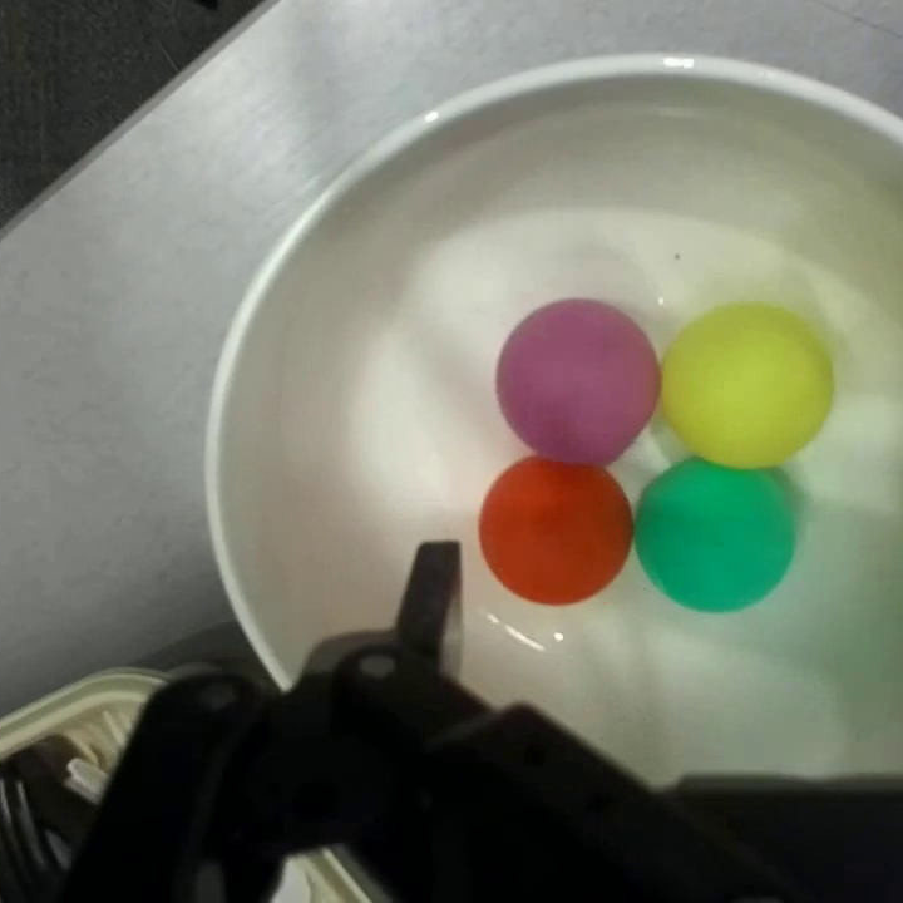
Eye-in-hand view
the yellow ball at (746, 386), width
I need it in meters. I'd say 0.040 m.
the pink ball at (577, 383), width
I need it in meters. I'd say 0.039 m.
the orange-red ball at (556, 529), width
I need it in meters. I'd say 0.040 m.
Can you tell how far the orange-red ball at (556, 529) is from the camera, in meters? I'd say 0.231 m.
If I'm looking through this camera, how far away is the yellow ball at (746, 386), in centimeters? Somewhere near 20.9 cm.
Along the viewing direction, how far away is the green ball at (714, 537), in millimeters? Depth: 223 mm.
